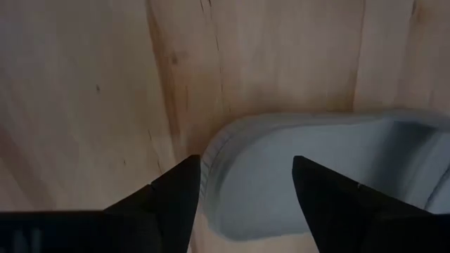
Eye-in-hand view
distance from fingertips to the slide seen at (264, 179) (centimeters):
5.1
